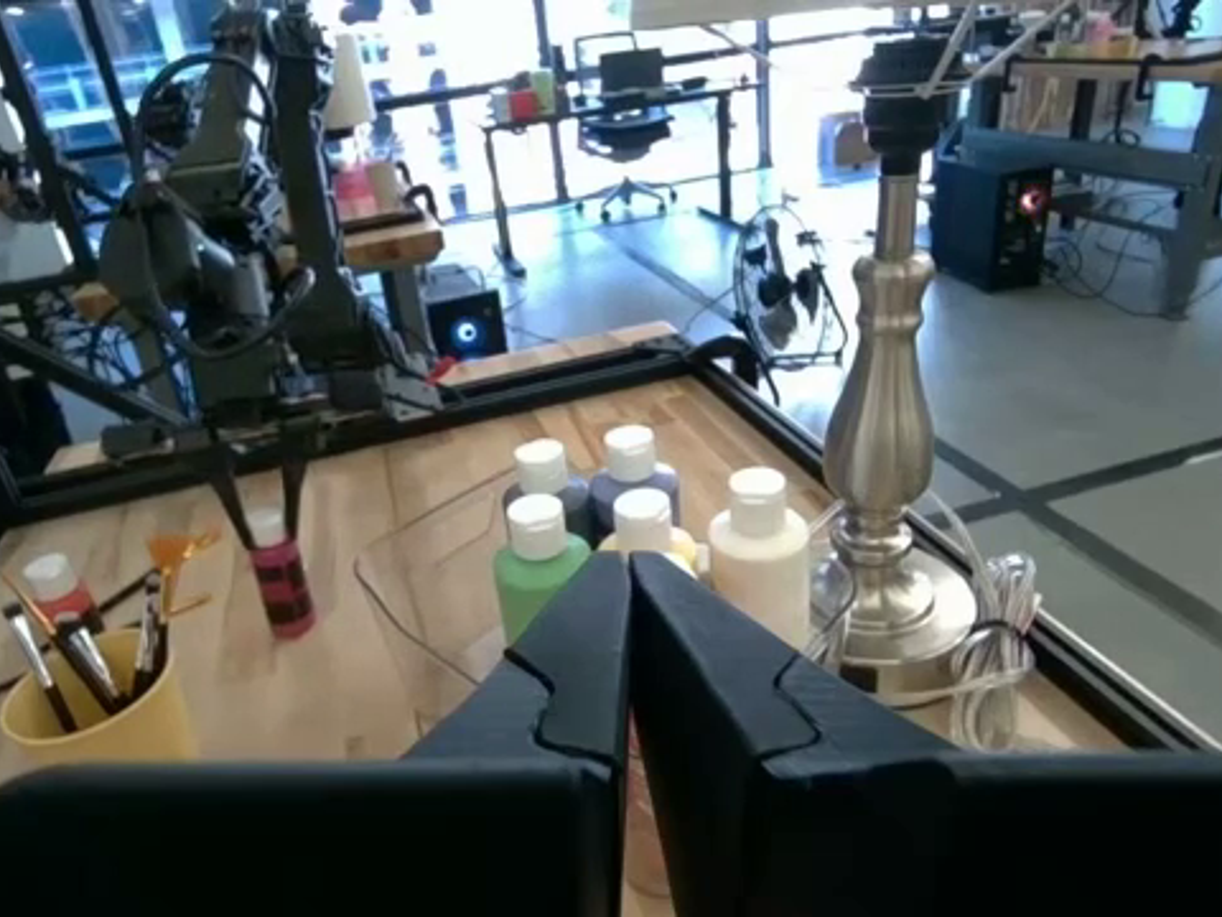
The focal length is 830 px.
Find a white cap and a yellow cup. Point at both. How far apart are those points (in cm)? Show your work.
White cap: pixel (535, 520), depth ≈ 39.2 cm
Yellow cup: pixel (146, 734), depth ≈ 40.9 cm
Offset in the image plane ≈ 22.1 cm
Depth offset = 40.9 - 39.2 = 1.7 cm
Distance = sqrt(offset in the image plane^2 + depth offset^2) = sqrt(22.1^2 + 1.7^2) = 22.2 cm
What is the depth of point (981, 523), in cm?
198.5
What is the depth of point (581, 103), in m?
3.733
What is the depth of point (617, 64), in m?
3.575
